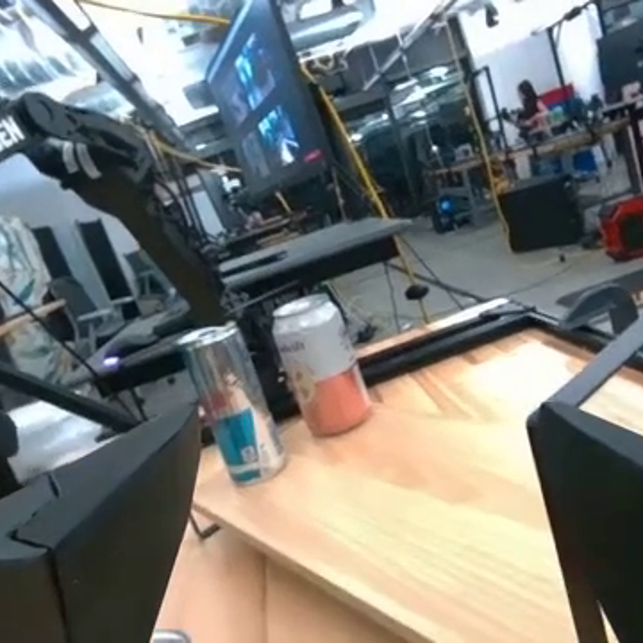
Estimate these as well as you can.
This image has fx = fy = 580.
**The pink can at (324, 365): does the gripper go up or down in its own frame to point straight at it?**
Down.

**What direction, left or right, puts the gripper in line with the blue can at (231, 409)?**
Left.

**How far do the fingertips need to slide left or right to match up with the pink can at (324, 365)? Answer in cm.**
Left: 0.8 centimetres.

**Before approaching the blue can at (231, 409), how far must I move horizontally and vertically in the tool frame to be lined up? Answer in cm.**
Left: 8.6 centimetres; down: 17.9 centimetres.

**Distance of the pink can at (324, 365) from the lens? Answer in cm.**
52.4 centimetres.

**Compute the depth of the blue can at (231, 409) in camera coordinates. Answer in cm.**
48.1 centimetres.

